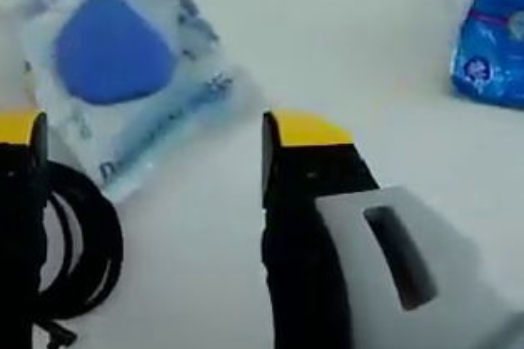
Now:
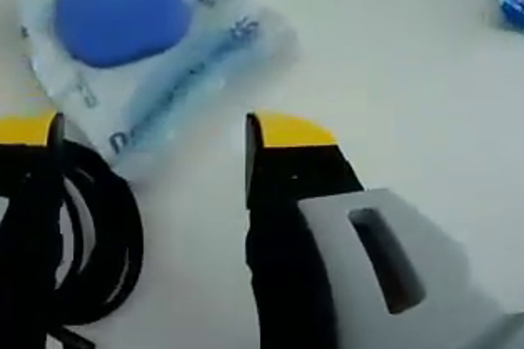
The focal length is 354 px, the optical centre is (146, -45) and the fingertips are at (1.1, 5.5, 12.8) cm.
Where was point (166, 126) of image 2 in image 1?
[148, 161]
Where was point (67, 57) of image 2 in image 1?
[66, 92]
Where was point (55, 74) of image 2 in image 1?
[55, 106]
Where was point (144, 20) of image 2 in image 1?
[134, 66]
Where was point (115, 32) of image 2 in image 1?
[109, 74]
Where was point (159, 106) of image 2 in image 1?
[143, 143]
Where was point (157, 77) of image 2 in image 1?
[143, 118]
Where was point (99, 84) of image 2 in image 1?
[93, 118]
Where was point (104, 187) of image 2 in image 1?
[92, 205]
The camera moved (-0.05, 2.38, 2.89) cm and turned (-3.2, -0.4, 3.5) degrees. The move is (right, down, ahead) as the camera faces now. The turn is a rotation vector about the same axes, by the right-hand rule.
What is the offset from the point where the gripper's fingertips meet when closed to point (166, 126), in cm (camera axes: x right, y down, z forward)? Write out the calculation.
Match in image 1: (148, 161)
Lens distortion: too large to triangulate
Depth ≈ 13.5 cm
Right of the camera ≈ 0.8 cm
Down from the camera ≈ 7.1 cm
From the fingertips = (right, down, depth) - fingertips = (0.8, 7.1, 13.5) - (1.1, 5.5, 12.8) = (-0.3, 1.6, 0.7) cm
Is that point where the fingertips would close? maybe
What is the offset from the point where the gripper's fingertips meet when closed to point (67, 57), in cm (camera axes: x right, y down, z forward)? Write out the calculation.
Match in image 1: (66, 92)
Lens distortion: too large to triangulate
Depth ≈ 20.6 cm
Right of the camera ≈ -4.8 cm
Down from the camera ≈ 6.2 cm
From the fingertips = (right, down, depth) - fingertips = (-4.8, 6.2, 20.6) - (1.1, 5.5, 12.8) = (-5.9, 0.7, 7.8) cm
Is that point where the fingertips would close? no
